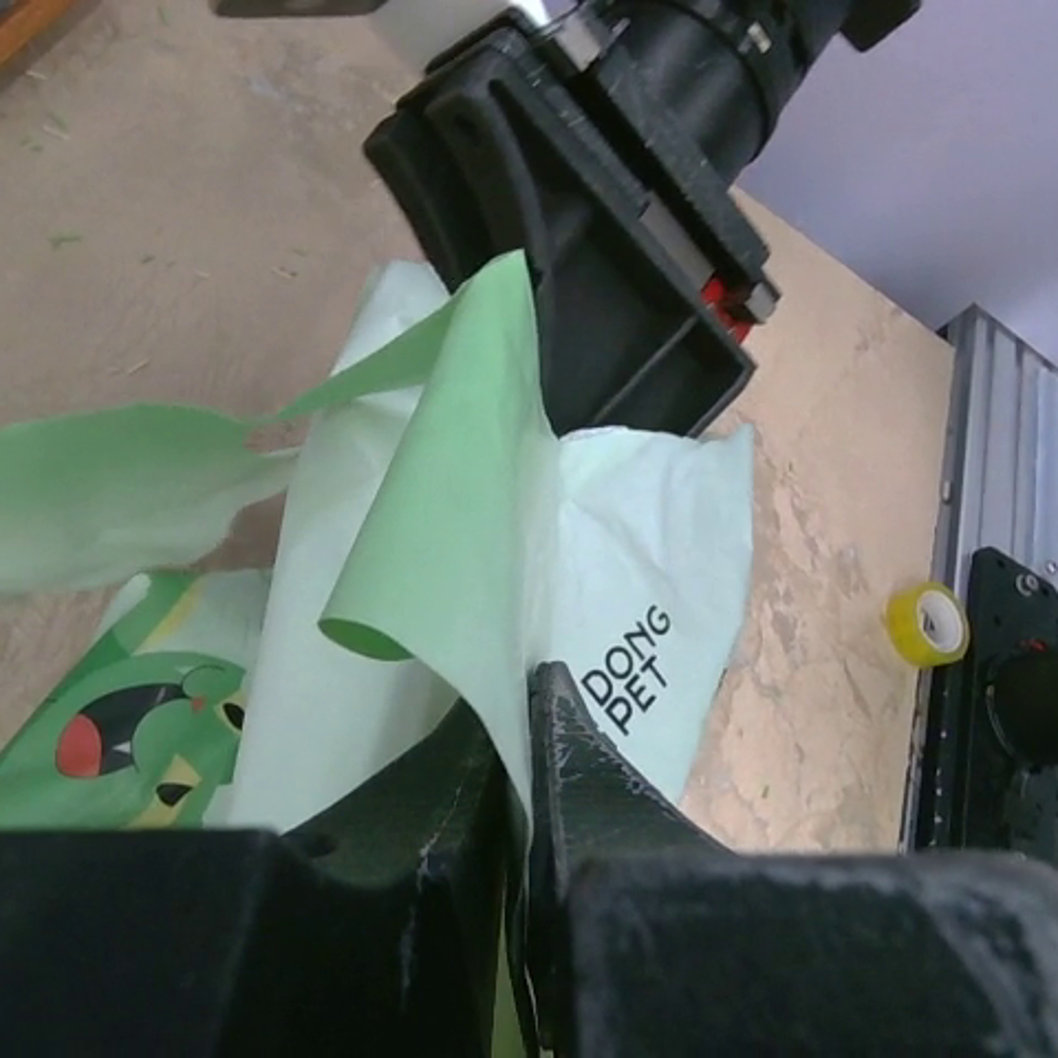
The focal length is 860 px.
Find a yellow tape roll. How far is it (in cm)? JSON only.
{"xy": [929, 622], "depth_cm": 49.5}
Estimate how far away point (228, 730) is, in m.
0.219
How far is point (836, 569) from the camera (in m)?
0.483
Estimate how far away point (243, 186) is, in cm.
38.7
